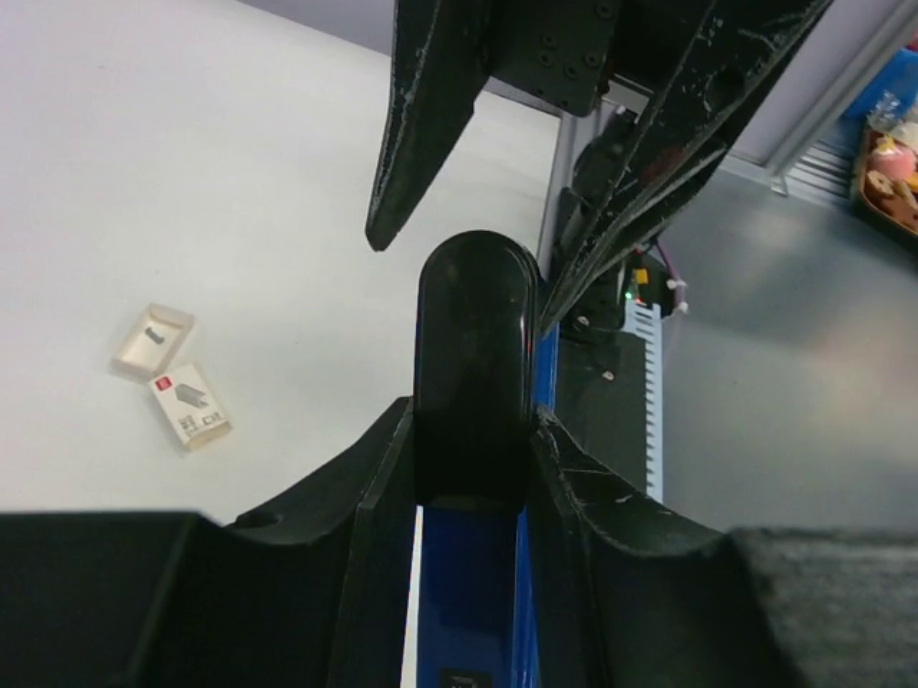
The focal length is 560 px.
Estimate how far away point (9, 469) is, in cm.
32.8
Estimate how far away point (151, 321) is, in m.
0.40
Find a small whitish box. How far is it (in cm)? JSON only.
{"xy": [198, 422], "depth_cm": 35.6}
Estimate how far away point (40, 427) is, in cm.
34.5
